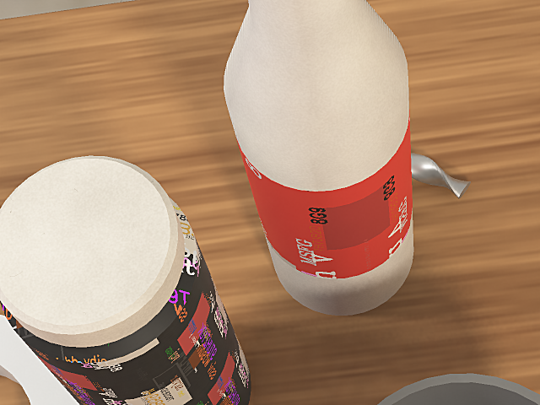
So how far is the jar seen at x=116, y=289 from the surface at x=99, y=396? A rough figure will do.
Best guess: 59 millimetres.
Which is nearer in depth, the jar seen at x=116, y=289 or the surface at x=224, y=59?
the jar seen at x=116, y=289
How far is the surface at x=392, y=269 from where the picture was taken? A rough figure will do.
Depth: 482 millimetres.
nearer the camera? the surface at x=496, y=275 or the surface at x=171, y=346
The surface at x=171, y=346 is closest.
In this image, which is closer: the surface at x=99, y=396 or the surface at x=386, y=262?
Looks like the surface at x=99, y=396.
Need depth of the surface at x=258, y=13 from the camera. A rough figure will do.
Close to 345 millimetres.
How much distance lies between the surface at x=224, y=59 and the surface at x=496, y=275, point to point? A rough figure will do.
I'd say 163 millimetres.
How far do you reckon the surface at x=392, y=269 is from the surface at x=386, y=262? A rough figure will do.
Best guess: 11 millimetres.
